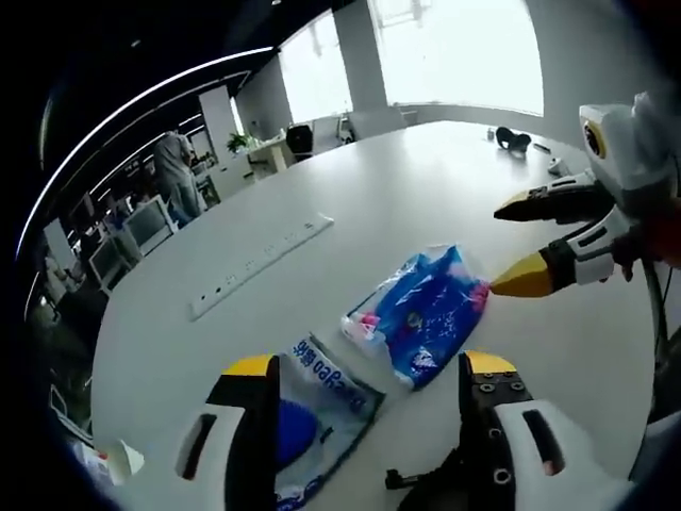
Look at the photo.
Query: The long white power strip at <261, 266> — depth? (in millimetres) Number only.
Result: 337
Query: What's the camera depth reading for the surface at <327, 277>? (in millimetres) Number only.
Result: 290
Query: Which of these two is further from the camera: the surface at <420, 109>, the surface at <417, 286>?
Result: surface at <420, 109>
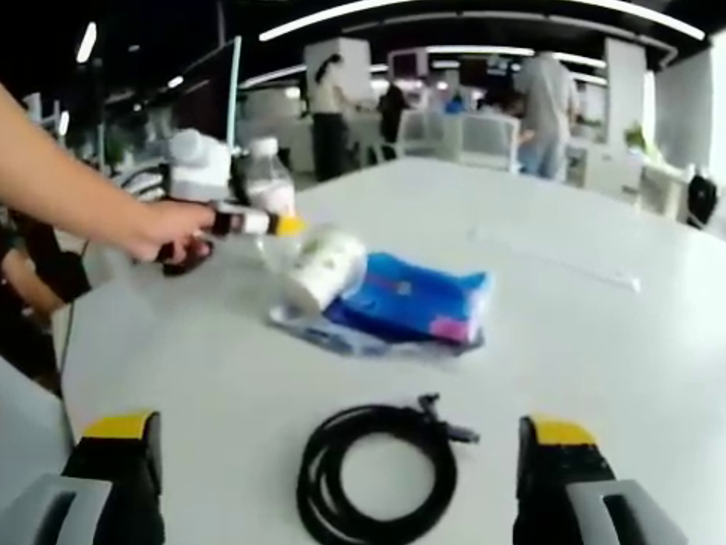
Query: The surface at <483, 200> — depth? (in millimetres) Number only.
Result: 669
Query: What's the camera depth reading for the surface at <333, 105>? (in millimetres) Number only.
Result: 3150
Query: Which of these two is further from the camera: the surface at <495, 298>, the surface at <492, 35>?
Result: surface at <492, 35>
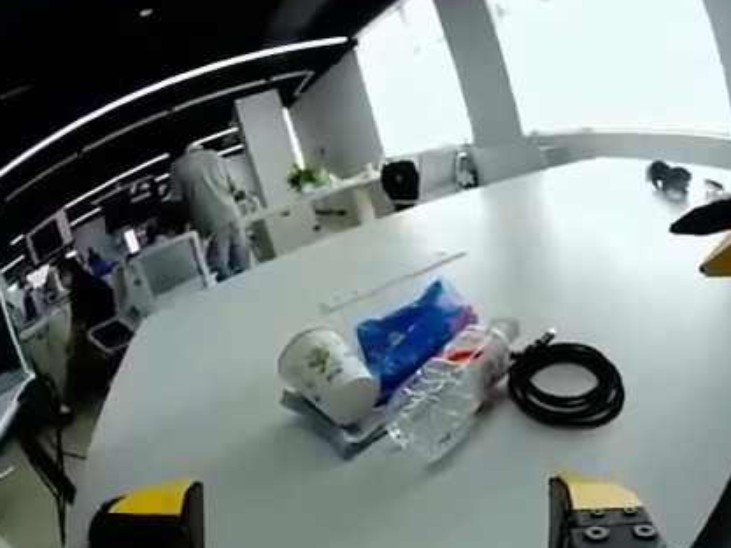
Query: The paper cup at <326, 372> — depth? (in millimetres) Number only.
Result: 312
Query: What's the camera depth reading for the surface at <379, 205>? (in millimetres) Number only.
Result: 3925
Query: Which of these two is further from the camera: the surface at <491, 407>, the surface at <209, 139>?
Result: surface at <209, 139>
